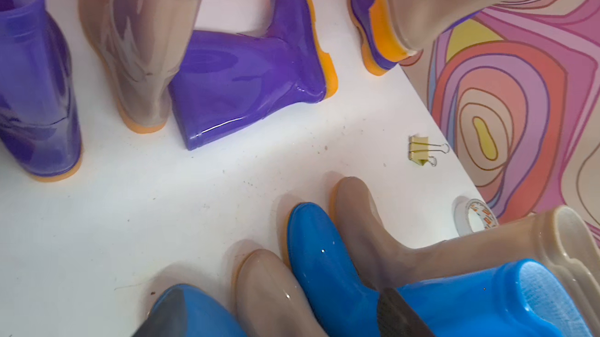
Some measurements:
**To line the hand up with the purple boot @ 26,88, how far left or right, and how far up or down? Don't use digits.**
left: one hundred fifty millimetres; up: twenty-seven millimetres

